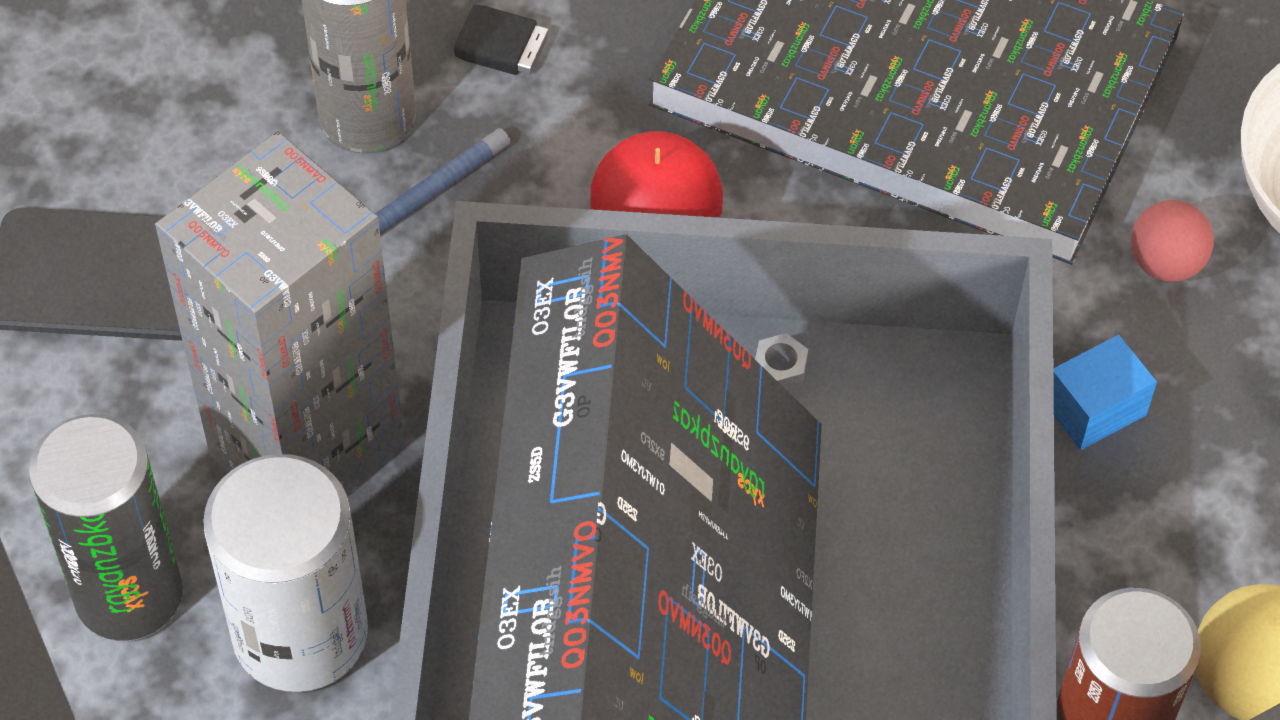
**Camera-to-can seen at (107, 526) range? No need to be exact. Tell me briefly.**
Somewhere near 1.3m.

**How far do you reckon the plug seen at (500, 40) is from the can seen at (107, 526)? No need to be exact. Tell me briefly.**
Straight line: 0.4m.

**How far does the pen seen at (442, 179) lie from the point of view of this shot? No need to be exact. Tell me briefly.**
Looks like 1.5m.

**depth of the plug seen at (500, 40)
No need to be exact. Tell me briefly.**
About 1.6m from the camera.

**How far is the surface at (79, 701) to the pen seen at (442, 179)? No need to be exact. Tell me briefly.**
roughly 0.3m

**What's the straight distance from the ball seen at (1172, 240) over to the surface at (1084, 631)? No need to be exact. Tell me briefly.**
Close to 0.3m.

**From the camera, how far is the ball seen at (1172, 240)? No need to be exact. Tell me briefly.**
Depth: 1.5m.

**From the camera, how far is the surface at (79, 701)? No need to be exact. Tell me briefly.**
Looks like 1.4m.

